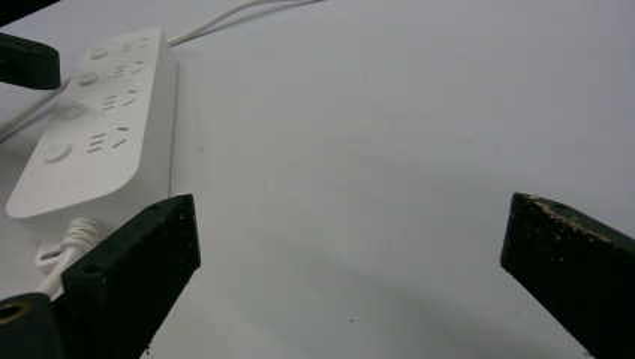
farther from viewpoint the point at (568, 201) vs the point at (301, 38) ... the point at (301, 38)
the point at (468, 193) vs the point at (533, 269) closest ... the point at (533, 269)
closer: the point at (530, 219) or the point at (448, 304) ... the point at (530, 219)
